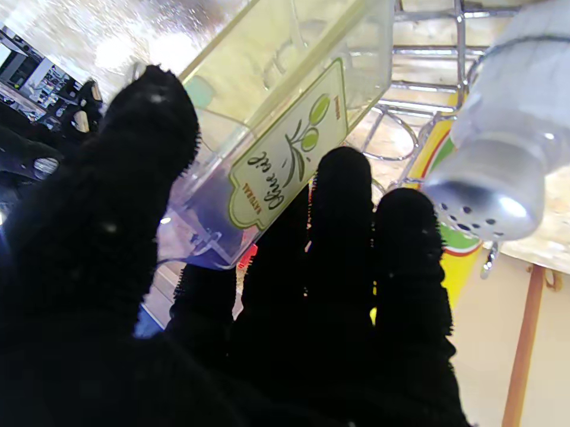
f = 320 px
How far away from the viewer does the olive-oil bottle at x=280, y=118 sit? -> 4.1 in
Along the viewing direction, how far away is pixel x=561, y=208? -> 9.8 in
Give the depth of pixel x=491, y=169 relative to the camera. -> 4.4 in
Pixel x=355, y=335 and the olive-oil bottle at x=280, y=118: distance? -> 2.8 in
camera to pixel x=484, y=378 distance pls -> 13.1 in
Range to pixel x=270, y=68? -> 4.3 in
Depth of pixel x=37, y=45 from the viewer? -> 23.0 in
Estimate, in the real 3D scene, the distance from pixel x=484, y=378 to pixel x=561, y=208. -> 7.2 in
